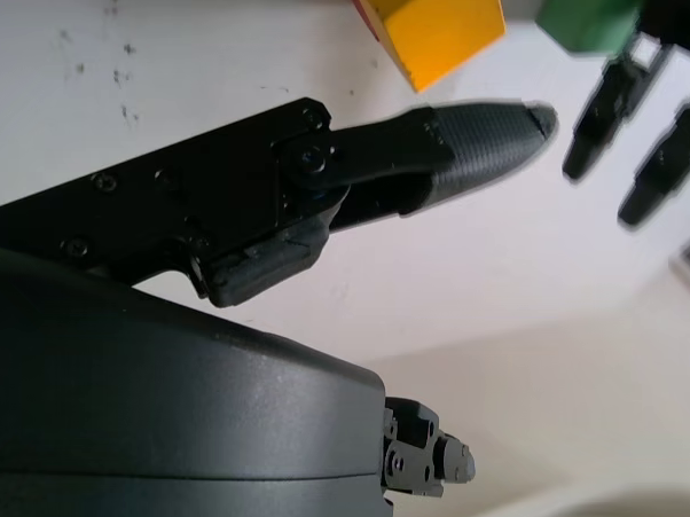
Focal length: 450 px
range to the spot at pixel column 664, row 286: 83.4cm
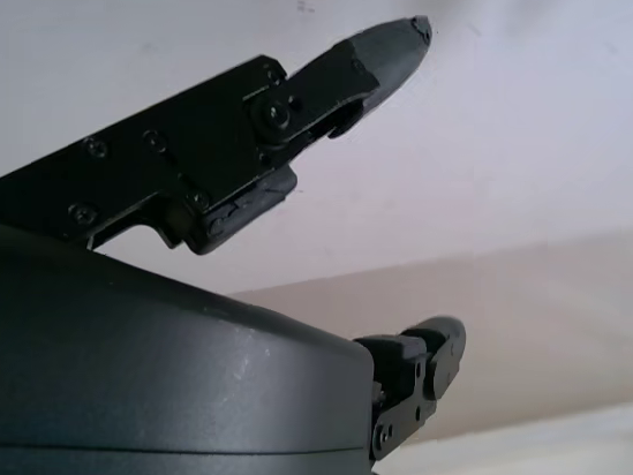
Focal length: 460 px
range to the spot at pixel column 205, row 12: 29.3cm
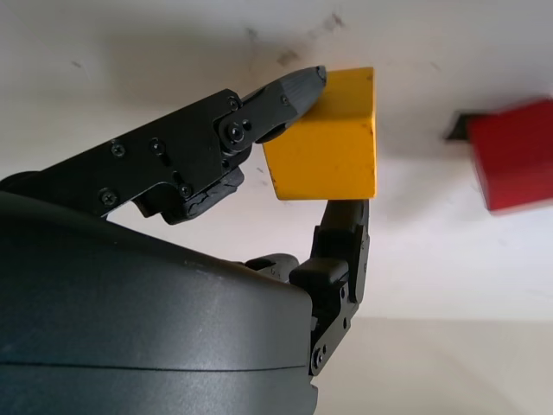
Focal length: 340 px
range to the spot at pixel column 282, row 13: 16.5cm
